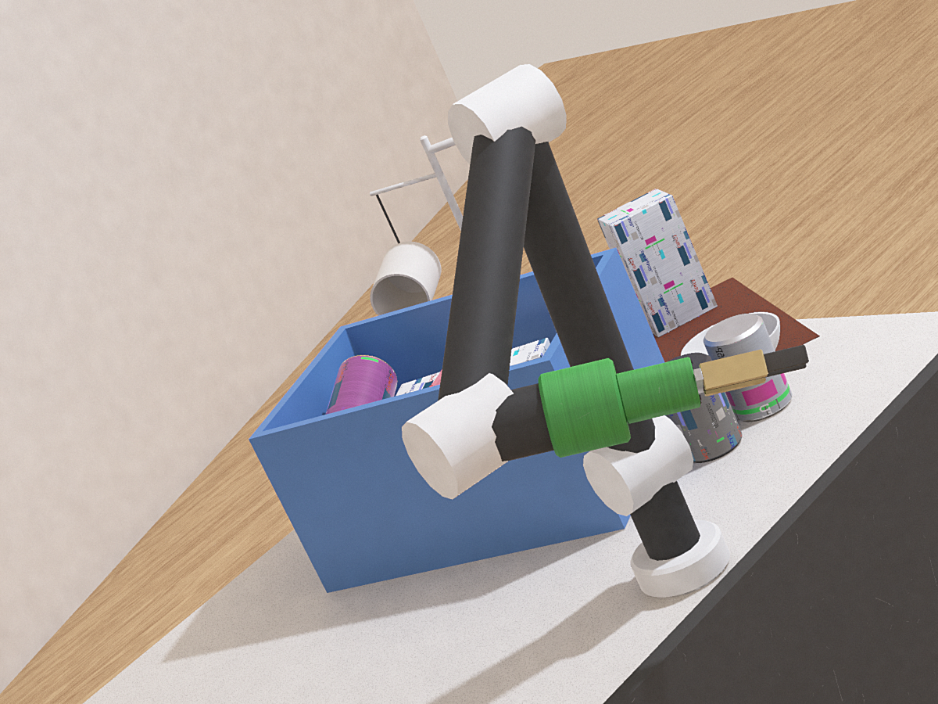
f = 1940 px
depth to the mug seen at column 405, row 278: 271 cm.
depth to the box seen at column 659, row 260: 262 cm.
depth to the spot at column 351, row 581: 233 cm.
